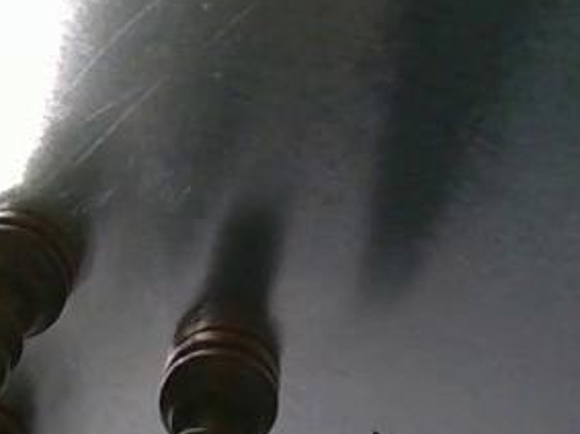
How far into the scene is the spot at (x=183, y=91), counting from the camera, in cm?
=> Close to 10.4 centimeters.
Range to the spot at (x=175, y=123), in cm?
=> Somewhere near 10.5 centimeters.
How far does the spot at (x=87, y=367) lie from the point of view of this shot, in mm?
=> 119 millimeters or so.
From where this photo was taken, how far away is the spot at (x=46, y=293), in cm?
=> 10.5 centimeters, roughly.
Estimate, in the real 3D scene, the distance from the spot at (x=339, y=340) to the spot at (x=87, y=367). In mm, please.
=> About 34 millimeters.
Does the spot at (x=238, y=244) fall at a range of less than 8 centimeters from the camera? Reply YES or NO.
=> NO
